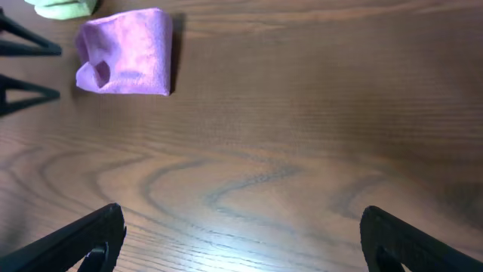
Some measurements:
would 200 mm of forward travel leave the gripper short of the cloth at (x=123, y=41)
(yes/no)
yes
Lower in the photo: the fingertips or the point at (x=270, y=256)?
the point at (x=270, y=256)
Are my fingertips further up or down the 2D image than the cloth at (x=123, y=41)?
down
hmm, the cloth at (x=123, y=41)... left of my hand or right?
left
